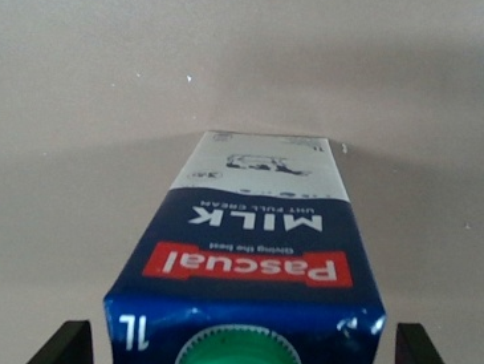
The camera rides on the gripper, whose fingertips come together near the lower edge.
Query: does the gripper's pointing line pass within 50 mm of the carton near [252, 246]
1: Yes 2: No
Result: 1
